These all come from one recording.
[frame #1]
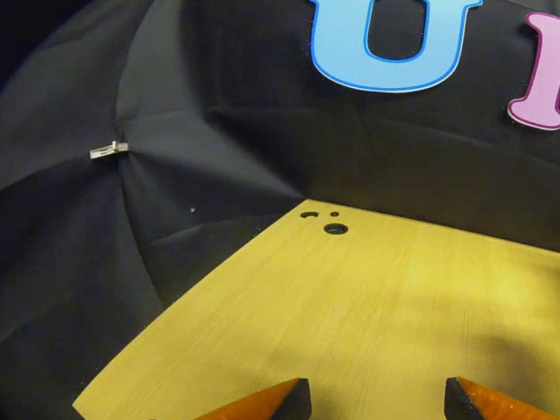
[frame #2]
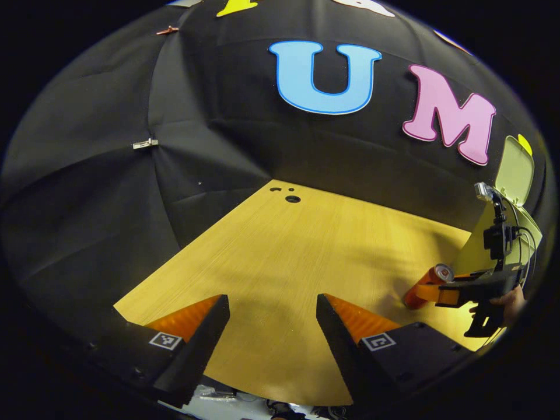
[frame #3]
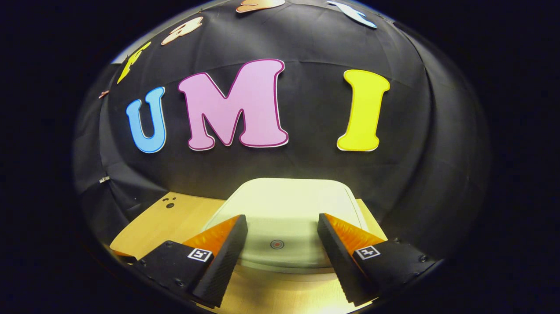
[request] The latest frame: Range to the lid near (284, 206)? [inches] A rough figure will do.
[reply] The depth is 8 inches.
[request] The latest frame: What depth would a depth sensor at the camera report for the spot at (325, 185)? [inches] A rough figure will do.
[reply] I'd say 10 inches.
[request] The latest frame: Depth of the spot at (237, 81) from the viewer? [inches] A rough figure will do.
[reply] About 13 inches from the camera.
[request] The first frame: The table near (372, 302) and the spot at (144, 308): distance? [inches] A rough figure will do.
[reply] 24 inches or so.
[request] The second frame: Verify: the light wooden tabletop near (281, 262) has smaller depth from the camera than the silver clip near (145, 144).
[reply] Yes
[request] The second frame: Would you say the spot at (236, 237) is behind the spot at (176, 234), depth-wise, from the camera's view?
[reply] No
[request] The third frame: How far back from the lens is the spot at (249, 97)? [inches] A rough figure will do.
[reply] Somewhere near 14 inches.
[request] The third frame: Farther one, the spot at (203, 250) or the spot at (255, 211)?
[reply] The spot at (255, 211) is deeper.
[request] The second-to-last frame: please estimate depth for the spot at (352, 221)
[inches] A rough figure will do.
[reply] Roughly 22 inches.
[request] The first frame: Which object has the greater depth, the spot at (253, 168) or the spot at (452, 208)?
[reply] It's the spot at (253, 168).
